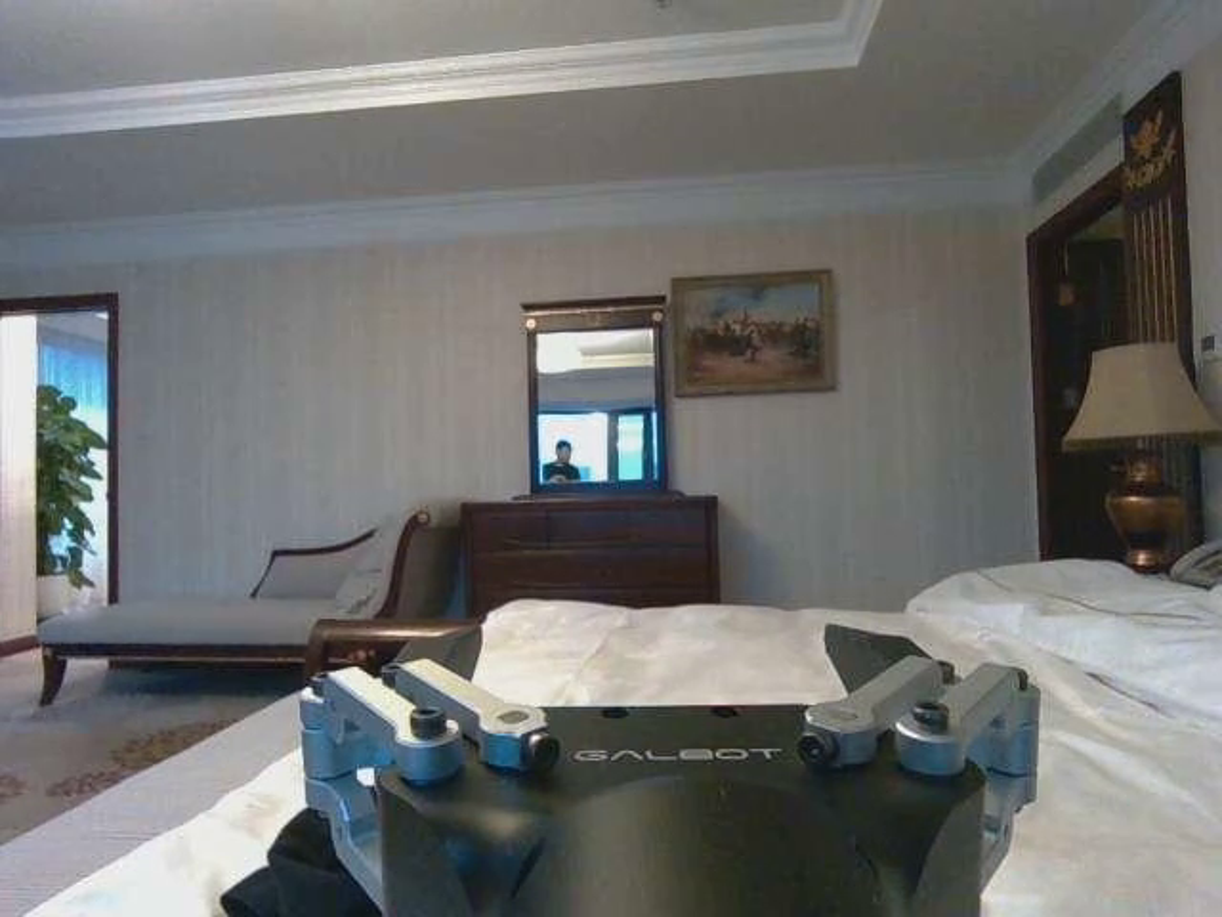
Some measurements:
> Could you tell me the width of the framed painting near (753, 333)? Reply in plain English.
The width across the framed painting near (753, 333) works out to 0.79 metres.
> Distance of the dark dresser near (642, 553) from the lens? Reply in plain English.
The dark dresser near (642, 553) is at a depth of 3.29 metres.
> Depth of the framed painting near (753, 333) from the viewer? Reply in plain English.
The distance from the camera to the framed painting near (753, 333) is 3.75 metres.
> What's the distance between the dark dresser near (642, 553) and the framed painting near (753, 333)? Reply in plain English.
Measured point to point, the dark dresser near (642, 553) and the framed painting near (753, 333) are 1.27 metres apart.
